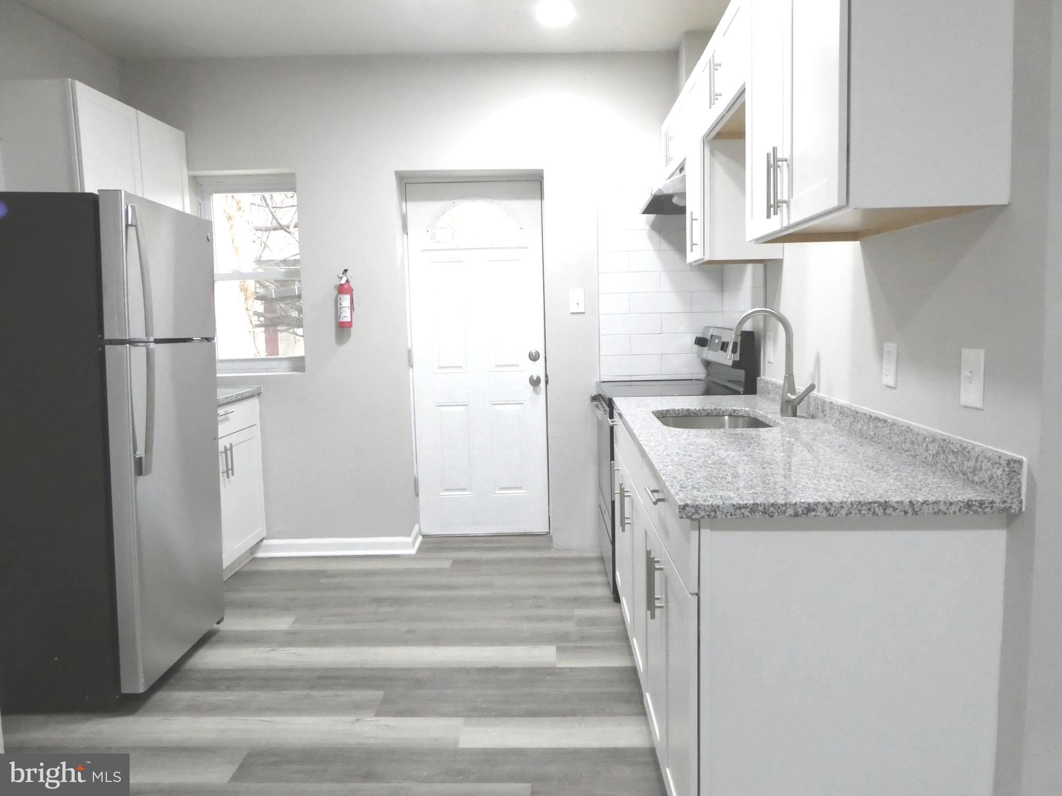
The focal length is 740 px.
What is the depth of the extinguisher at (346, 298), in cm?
375.5
